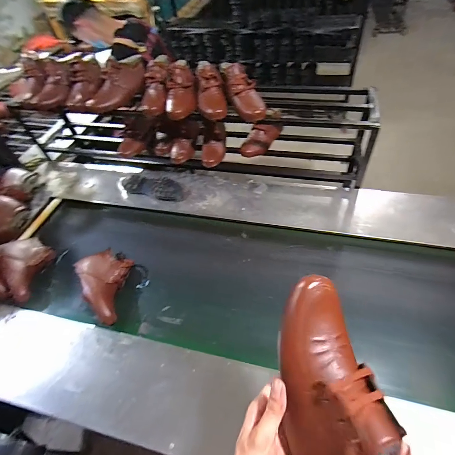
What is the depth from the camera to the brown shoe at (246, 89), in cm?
98.7
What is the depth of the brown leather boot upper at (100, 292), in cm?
95.1
